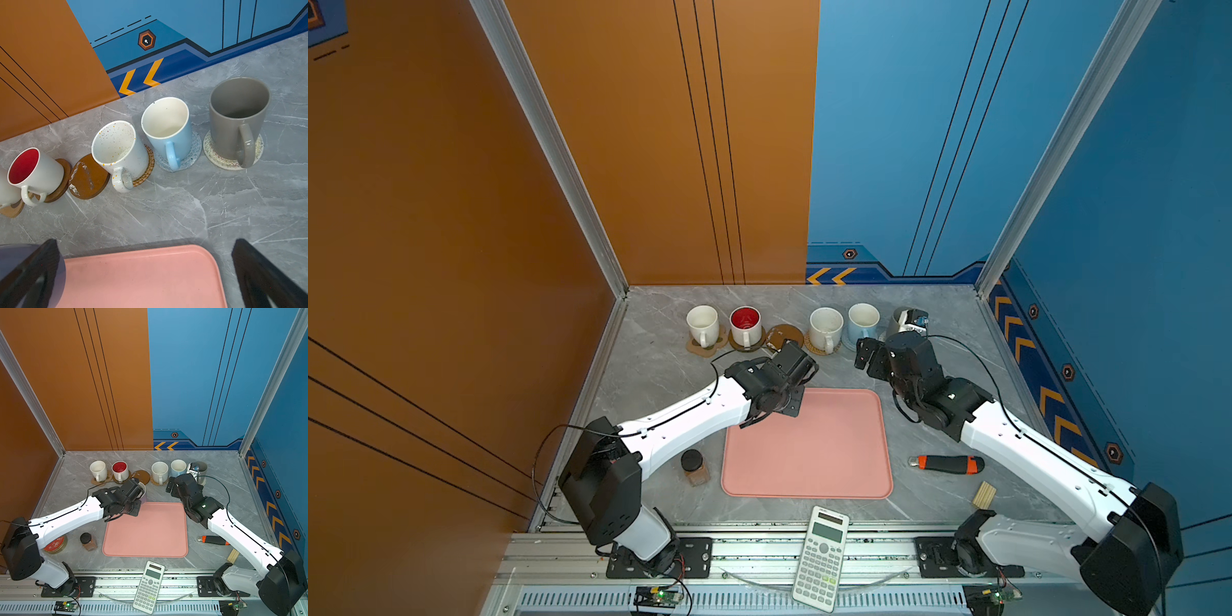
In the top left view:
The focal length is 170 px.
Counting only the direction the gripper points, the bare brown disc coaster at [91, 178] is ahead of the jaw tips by 27.3 centimeters.
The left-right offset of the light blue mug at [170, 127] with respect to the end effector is 4.9 centimeters to the right.
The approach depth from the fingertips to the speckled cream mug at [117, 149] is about 28.8 centimeters.
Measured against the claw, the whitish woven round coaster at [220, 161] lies right.
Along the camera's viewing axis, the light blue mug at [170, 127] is 34.9 centimeters out.
